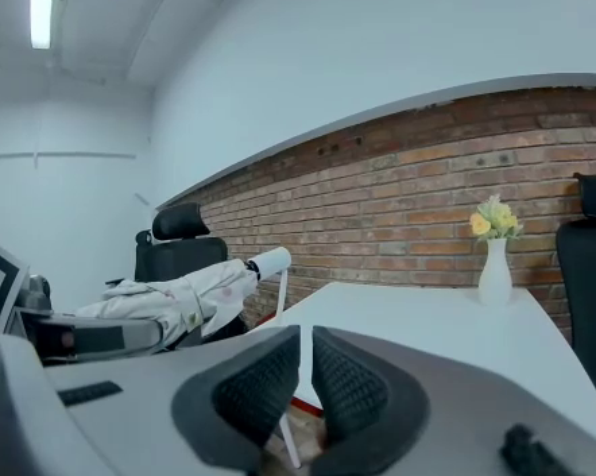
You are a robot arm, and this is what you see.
table (x, y): column 437, row 335
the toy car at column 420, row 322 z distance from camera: not visible
